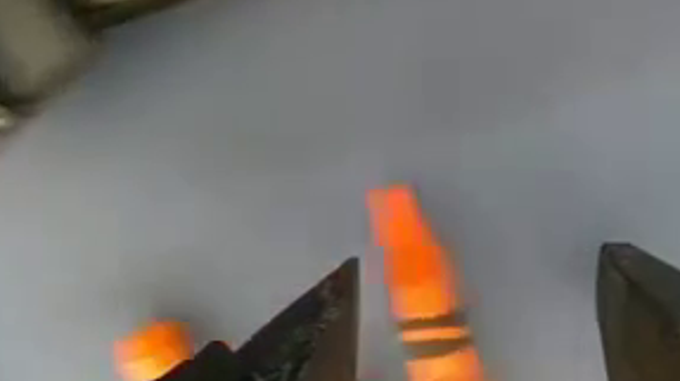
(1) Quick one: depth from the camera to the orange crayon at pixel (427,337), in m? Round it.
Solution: 0.11 m, roughly.
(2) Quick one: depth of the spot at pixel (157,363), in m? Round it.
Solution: 0.12 m, roughly.
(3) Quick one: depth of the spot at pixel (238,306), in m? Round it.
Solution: 0.12 m, roughly.
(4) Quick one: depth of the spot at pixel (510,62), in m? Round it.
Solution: 0.11 m, roughly.
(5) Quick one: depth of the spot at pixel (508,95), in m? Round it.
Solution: 0.11 m, roughly.
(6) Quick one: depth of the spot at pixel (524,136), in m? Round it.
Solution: 0.11 m, roughly.
